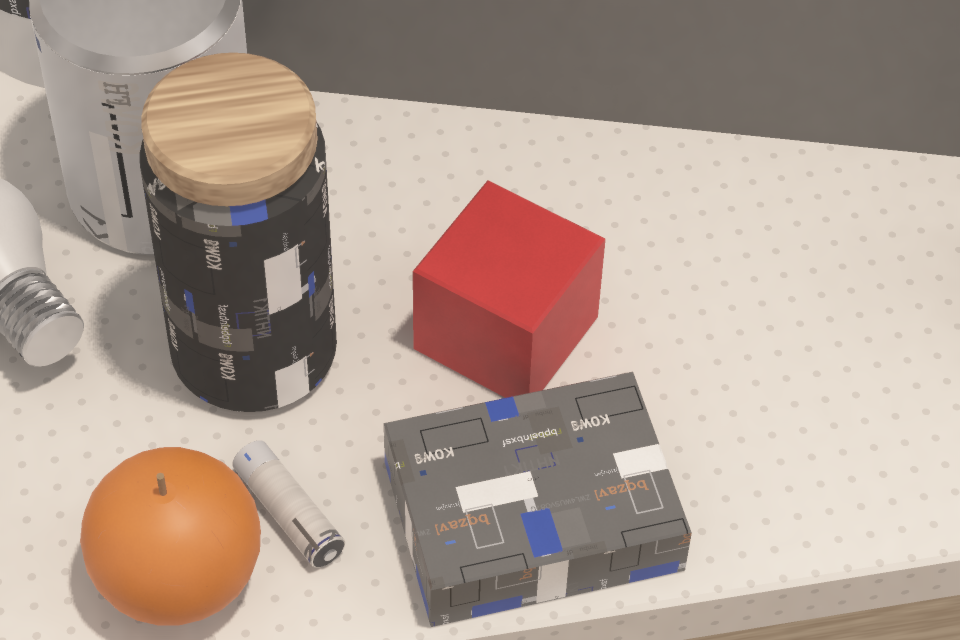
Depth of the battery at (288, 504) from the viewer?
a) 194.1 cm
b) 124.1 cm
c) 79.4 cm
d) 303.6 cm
c
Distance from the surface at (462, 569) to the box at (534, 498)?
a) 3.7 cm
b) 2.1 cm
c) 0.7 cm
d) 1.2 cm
a
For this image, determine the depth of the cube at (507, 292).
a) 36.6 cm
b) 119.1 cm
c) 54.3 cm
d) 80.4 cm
d
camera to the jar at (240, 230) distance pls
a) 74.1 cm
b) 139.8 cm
a
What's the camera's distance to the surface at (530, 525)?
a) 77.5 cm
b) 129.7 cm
a
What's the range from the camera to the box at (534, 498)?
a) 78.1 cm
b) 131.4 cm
a
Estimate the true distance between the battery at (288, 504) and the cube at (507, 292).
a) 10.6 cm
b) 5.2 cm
a
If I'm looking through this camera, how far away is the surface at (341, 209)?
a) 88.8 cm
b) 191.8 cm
a
